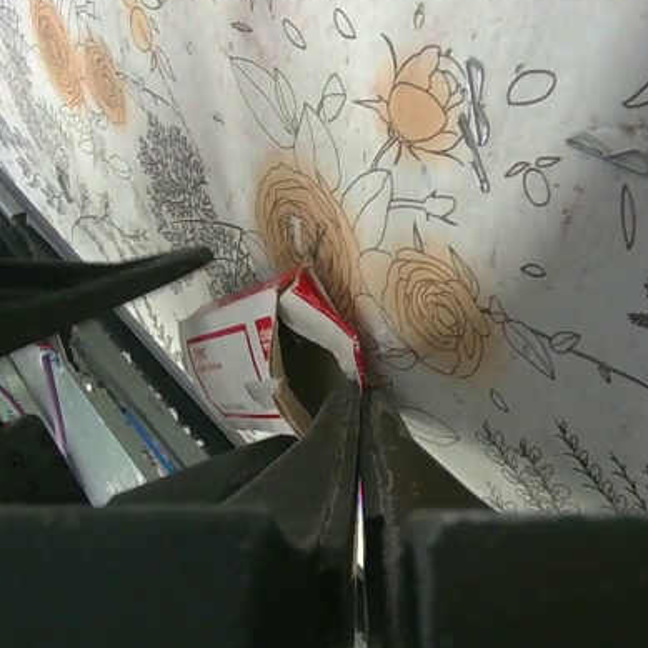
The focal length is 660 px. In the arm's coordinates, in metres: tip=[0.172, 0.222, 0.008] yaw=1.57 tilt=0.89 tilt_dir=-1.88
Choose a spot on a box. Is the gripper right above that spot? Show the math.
Box: at (269, 348)
Spot straight below the gripper: (378, 387)
Error right in the image ≈ -0.019 m
Error up in the image ≈ 0.009 m
Image right, in the arm's axes = (cos(yaw), sin(yaw)) = (cos(1.57), sin(1.57)) = (0.001, 1.000)
Image up, in the arm's axes = (-sin(yaw), cos(yaw)) = (-1.000, 0.001)
Move = error right × image right + error up × image up = -0.019 × (0.001, 1.000) + 0.009 × (-1.000, 0.001) = (-0.009, -0.019) m
Goal = tip + move = (0.172, 0.222) + (-0.009, -0.019) = (0.163, 0.203) m
Distance to move = √((-0.009)² + (-0.019)²) = 0.021 m
Lined up (within 0.02 m)? 0.021 ≥ 0.02, so no
